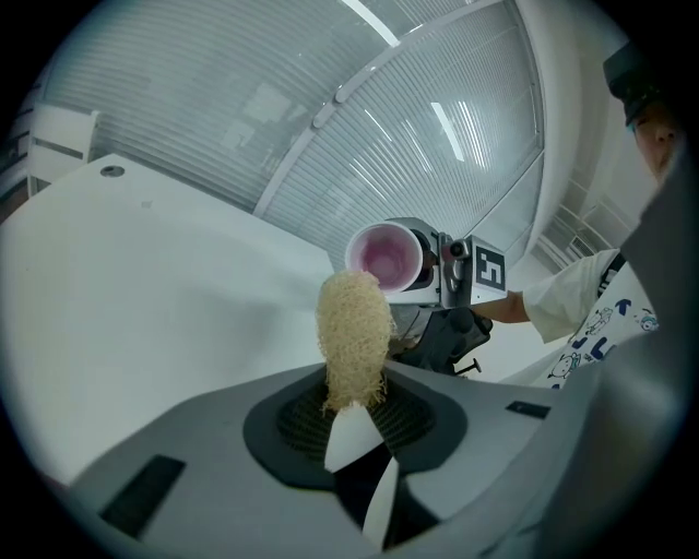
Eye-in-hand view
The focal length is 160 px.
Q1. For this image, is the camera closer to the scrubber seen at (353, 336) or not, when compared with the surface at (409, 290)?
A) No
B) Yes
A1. B

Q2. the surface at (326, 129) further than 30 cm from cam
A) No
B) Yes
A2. B

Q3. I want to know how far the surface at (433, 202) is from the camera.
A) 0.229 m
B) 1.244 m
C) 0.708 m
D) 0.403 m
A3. C

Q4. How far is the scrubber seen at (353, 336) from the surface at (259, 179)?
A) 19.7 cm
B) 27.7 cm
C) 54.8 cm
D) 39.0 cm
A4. C

